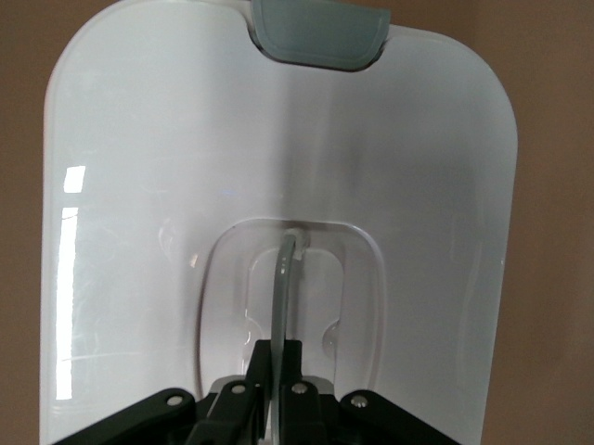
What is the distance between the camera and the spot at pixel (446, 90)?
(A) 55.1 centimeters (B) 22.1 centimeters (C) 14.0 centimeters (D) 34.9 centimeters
B
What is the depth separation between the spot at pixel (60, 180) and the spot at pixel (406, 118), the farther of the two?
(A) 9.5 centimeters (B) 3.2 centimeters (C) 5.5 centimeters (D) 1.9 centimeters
B
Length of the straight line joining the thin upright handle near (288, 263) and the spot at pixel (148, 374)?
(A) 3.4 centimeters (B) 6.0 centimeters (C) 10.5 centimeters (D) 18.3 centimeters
C
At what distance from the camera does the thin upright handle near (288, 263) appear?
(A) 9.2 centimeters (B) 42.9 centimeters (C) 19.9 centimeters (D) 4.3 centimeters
C
